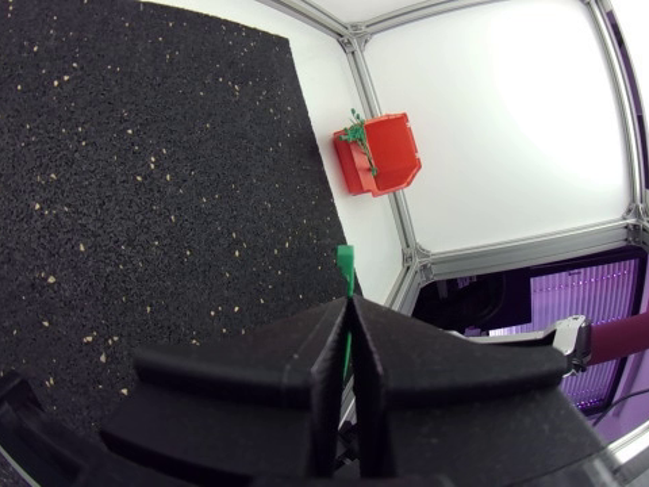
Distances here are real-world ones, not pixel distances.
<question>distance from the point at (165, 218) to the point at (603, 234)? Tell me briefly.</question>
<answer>Looks like 99.3 cm.</answer>
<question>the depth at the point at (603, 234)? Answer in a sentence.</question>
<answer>The camera is 60.1 cm from the point at (603, 234).</answer>
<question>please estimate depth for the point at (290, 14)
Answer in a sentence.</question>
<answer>That's 49.5 cm.</answer>
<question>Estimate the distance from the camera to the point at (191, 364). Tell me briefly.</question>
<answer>Roughly 4.0 cm from the viewpoint.</answer>
